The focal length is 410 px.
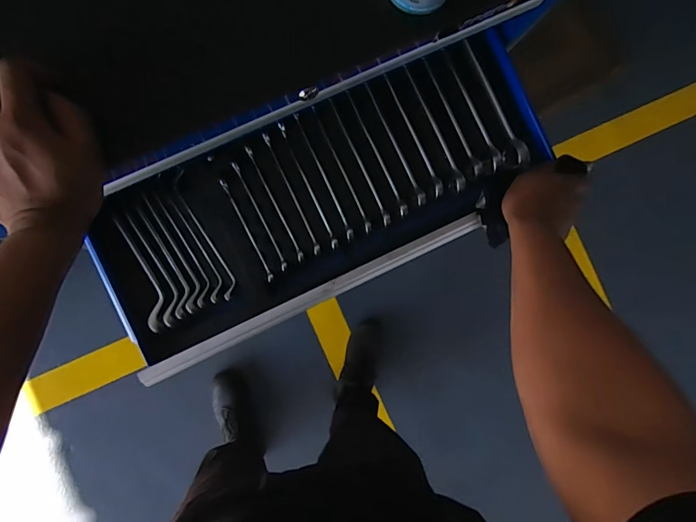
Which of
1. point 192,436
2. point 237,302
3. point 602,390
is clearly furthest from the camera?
point 192,436

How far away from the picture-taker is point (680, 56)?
1628mm

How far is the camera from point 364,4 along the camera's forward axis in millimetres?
384

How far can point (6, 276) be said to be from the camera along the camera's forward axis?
0.900ft

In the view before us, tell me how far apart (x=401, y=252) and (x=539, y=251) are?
0.154 m

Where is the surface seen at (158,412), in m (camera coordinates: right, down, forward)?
(-0.620, 0.495, 1.294)

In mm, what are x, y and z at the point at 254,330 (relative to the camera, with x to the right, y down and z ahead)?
(-111, 81, 475)

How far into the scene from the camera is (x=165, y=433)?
1.293 metres

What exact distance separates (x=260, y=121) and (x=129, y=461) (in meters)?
1.272

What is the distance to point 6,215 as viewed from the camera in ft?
1.017

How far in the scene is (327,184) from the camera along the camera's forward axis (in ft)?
1.736

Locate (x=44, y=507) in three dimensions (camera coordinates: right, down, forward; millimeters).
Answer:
(-861, 699, 1104)

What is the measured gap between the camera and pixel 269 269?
0.513 meters

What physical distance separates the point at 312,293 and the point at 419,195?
0.193 metres

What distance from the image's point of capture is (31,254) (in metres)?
0.289

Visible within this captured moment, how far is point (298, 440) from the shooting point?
1.184 metres

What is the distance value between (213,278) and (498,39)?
1.593 feet

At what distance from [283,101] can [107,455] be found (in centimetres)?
127.8

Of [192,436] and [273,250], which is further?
[192,436]

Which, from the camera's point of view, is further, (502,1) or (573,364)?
(502,1)

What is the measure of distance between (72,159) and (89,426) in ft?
3.861

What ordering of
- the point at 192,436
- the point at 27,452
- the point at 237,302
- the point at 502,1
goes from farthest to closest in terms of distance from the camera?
1. the point at 192,436
2. the point at 27,452
3. the point at 237,302
4. the point at 502,1

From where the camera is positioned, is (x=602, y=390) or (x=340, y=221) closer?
(x=602, y=390)
